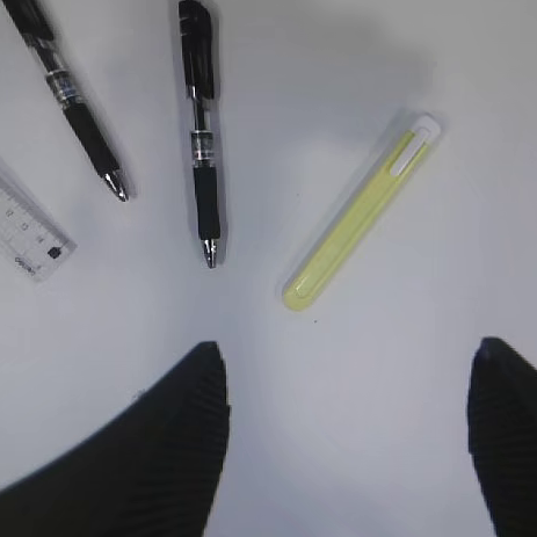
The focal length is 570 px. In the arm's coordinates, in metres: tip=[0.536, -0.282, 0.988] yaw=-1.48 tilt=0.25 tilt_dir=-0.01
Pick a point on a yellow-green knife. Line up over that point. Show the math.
Yellow-green knife: at (361, 212)
Where the gripper would land: (329, 220)
Gap right in the picture ≈ 0.017 m
Gap up in the picture ≈ 0.006 m
Picture right, in the arm's axes = (cos(yaw), sin(yaw)) = (cos(-1.48), sin(-1.48)) = (0.091, -0.996)
Picture up, in the arm's axes = (-sin(yaw), cos(yaw)) = (0.996, 0.091)
Move = gap right × picture right + gap up × picture up = 0.017 × (0.091, -0.996) + 0.006 × (0.996, 0.091) = (0.008, -0.016) m
Target = tip + move = (0.536, -0.282) + (0.008, -0.016) = (0.544, -0.298) m
Length of the move = √(0.008² + (-0.016)²) = 0.018 m
Lined up before the move (within 0.02 m)? 0.018 < 0.02, so yes
